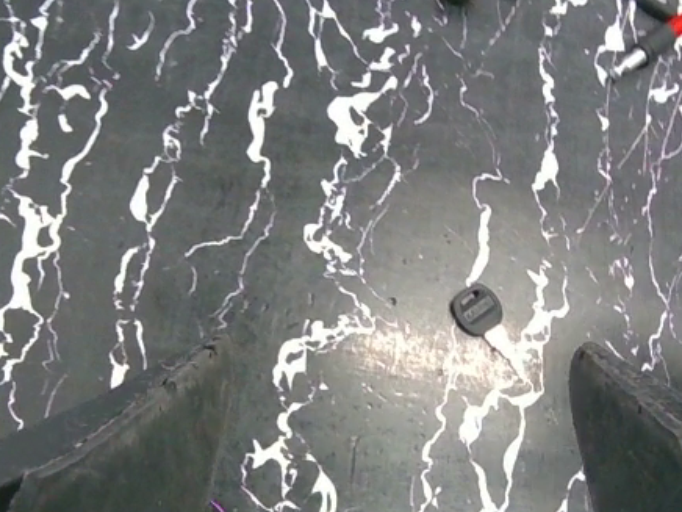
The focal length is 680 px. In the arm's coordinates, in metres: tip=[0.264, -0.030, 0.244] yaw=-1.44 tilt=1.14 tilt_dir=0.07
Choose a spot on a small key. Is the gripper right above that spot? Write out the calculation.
Small key: pixel (473, 307)
Where the gripper would land: (344, 414)
Error right in the image ≈ 0.073 m
Error up in the image ≈ 0.062 m
Image right, in the arm's axes = (cos(yaw), sin(yaw)) = (cos(-1.44), sin(-1.44)) = (0.130, -0.991)
Image up, in the arm's axes = (-sin(yaw), cos(yaw)) = (0.991, 0.130)
Move = error right * image right + error up * image up = 0.073 * (0.130, -0.991) + 0.062 * (0.991, 0.130) = (0.071, -0.064) m
Goal = tip + move = (0.264, -0.030) + (0.071, -0.064) = (0.335, -0.094) m
Distance to move = sqrt(0.071^2 + (-0.064)^2) = 0.096 m
Lined up (within 0.02 m)? 0.096 >= 0.02, so no
